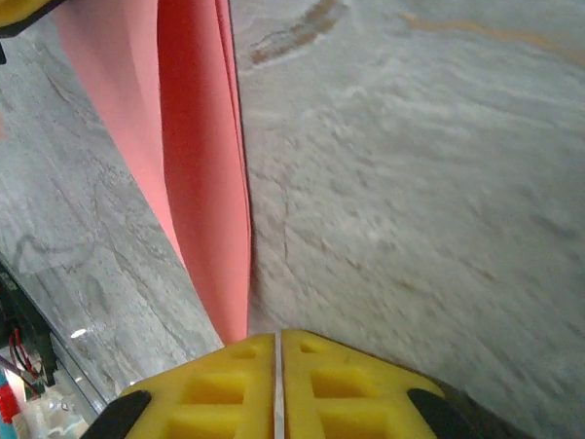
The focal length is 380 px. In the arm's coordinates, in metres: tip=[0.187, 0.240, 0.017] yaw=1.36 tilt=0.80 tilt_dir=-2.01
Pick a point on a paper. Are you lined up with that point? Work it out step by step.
Paper: pixel (147, 37)
Going straight down, the gripper lands at: (291, 341)
Gap right in the picture ≈ -0.046 m
Gap up in the picture ≈ 0.076 m
Picture right, in the arm's axes = (cos(yaw), sin(yaw)) = (cos(1.36), sin(1.36)) = (0.209, 0.978)
Picture up, in the arm's axes = (-sin(yaw), cos(yaw)) = (-0.978, 0.209)
Move = gap right · picture right + gap up · picture up = -0.046 · (0.209, 0.978) + 0.076 · (-0.978, 0.209) = (-0.084, -0.029) m
New position = tip + move = (0.187, 0.240) + (-0.084, -0.029) = (0.103, 0.211) m
Length of the move = √((-0.084)² + (-0.029)²) = 0.089 m
Lined up (within 0.02 m)? 0.089 ≥ 0.02, so no
